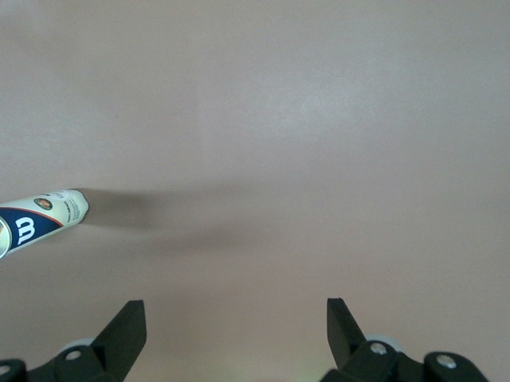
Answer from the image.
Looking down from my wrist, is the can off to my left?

yes

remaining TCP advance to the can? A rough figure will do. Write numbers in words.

thirty centimetres

